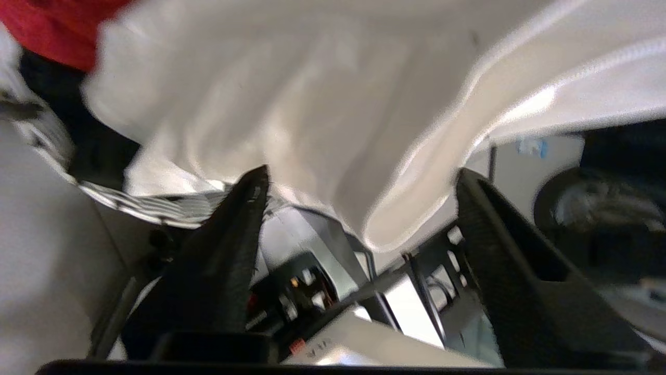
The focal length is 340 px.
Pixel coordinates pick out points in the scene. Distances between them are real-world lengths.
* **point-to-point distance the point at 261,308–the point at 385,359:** 29.5 cm.
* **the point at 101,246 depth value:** 62.3 cm.
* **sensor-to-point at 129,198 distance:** 34.3 cm.
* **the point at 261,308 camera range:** 56.1 cm.
